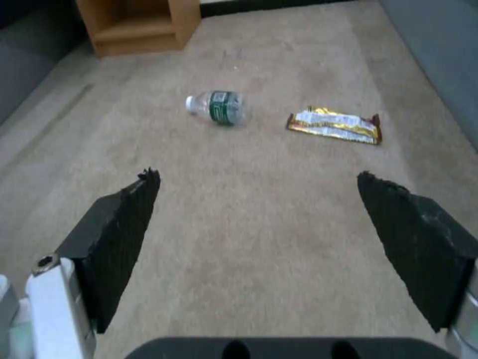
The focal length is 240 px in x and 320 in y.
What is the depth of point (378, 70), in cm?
68.7
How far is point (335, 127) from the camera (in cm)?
54.4
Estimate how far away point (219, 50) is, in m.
0.925
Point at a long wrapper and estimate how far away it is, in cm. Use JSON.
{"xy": [319, 121], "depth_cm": 56.7}
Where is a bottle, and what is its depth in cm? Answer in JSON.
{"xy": [221, 106], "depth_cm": 58.0}
